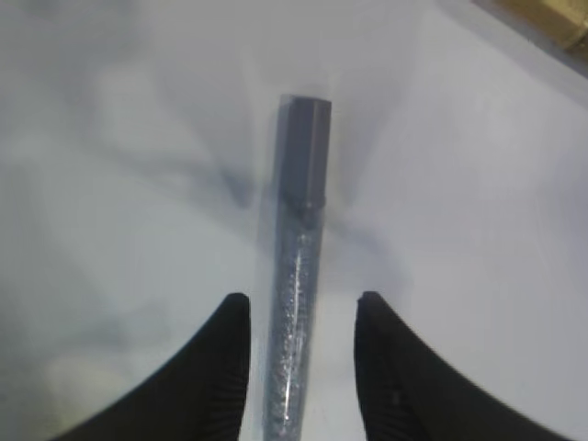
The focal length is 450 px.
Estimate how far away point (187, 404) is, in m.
0.070
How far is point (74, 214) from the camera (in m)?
0.153
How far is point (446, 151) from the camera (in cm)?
14.5
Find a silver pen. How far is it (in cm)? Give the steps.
Position in the image: (299, 304)
Endpoints: (276, 268), (317, 271)
Apparent size = sqrt((317 - 276)^2 + (271 - 268)^2) = 41 px
Actual size: about 1.4 cm
Distance = focal length * actual size / apparent size = 450 * 1.4 / 41 = 15.4 cm
